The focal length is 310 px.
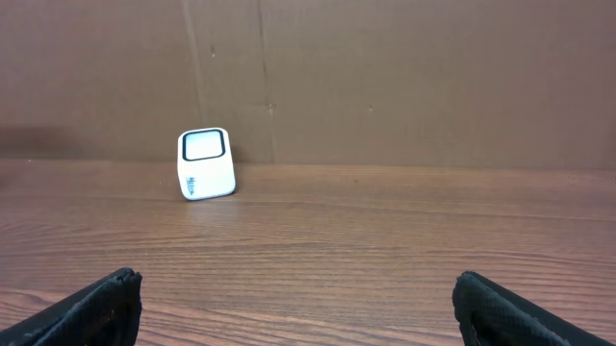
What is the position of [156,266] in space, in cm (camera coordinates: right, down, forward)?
(-18.4, 11.8, 38.4)

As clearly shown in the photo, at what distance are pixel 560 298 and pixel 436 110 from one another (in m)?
0.348

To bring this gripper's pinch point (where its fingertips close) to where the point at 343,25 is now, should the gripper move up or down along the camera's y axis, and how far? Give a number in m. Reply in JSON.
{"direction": "up", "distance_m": 0.285}

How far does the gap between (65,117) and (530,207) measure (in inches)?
37.23

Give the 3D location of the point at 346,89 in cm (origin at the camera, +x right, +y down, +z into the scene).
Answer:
(7.7, -15.1, 57.6)

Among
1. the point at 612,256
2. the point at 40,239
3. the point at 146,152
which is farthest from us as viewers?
the point at 146,152

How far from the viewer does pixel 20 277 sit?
378mm

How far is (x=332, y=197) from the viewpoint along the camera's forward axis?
519mm

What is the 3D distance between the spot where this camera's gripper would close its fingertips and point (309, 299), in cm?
25.3

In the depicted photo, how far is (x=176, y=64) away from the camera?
61.4 centimetres

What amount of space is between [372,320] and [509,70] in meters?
0.470

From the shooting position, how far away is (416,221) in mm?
446

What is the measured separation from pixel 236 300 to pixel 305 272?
0.083m

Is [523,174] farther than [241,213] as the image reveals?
Yes

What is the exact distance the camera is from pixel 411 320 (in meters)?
0.297

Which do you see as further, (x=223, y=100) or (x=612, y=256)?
(x=223, y=100)

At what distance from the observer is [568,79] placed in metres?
0.506

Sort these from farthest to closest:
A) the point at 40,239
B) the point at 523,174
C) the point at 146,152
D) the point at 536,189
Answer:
the point at 146,152 → the point at 523,174 → the point at 536,189 → the point at 40,239

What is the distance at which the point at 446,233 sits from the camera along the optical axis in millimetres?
417

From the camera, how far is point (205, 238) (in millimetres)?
432

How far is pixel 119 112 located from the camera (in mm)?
685

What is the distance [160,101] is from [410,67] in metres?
0.502

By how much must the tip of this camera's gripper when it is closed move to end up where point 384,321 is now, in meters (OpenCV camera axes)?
(0.076, 0.109, 0.203)

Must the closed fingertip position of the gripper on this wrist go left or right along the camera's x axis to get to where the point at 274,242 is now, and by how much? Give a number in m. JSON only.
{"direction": "left", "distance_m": 0.040}

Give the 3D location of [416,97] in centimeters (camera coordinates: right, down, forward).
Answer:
(20.0, -13.3, 56.0)

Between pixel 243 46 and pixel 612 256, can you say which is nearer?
pixel 612 256

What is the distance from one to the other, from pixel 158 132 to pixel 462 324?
0.714 m
